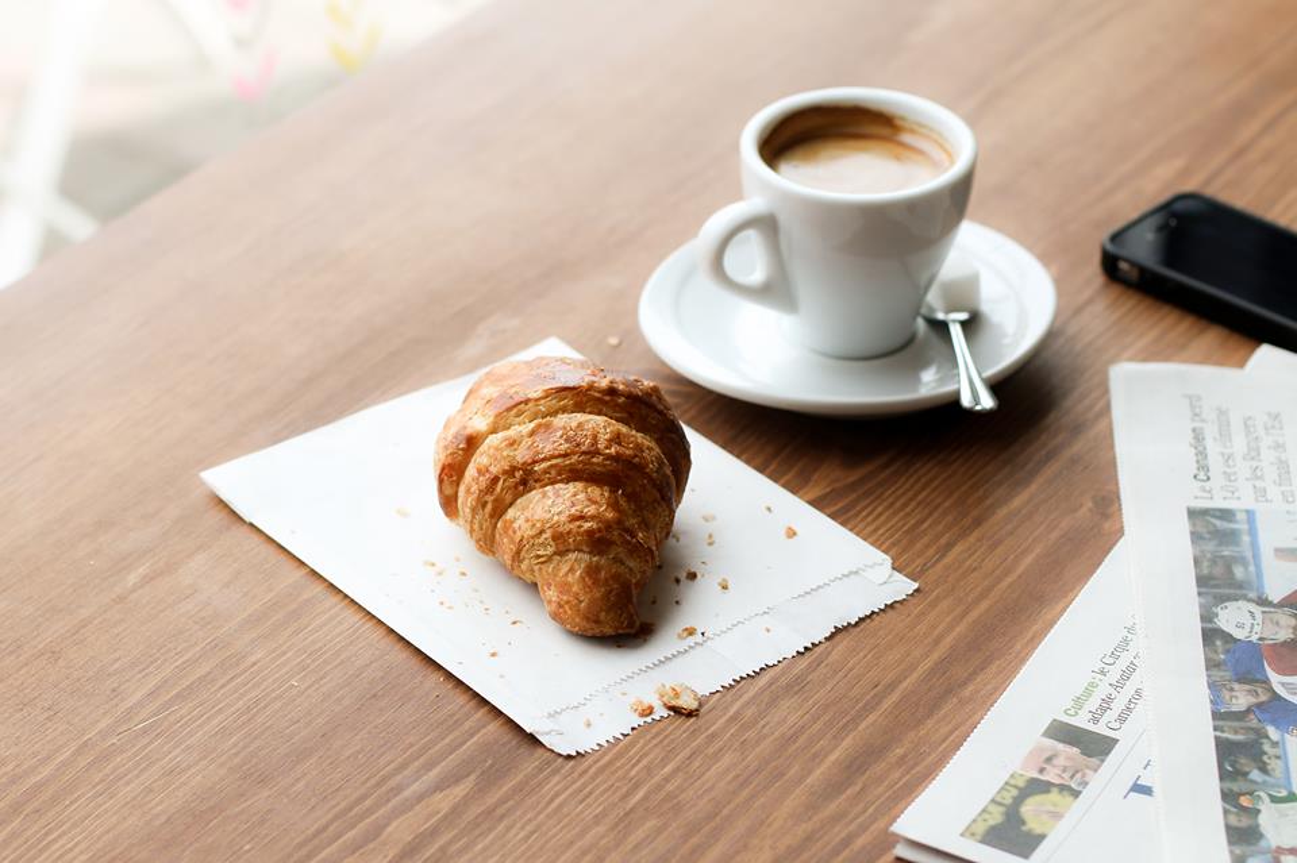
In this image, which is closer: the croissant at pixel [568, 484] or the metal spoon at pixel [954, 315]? The croissant, by the look of it.
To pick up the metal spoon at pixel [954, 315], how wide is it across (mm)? My estimate is 19 millimeters.
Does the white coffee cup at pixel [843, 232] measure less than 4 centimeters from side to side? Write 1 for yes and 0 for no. 0
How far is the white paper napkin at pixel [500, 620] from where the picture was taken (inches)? That's 26.9 inches.
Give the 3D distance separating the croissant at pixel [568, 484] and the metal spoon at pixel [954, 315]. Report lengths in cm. Around 18.2 centimeters, point to point.
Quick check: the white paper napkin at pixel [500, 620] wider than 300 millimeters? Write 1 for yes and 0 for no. 0
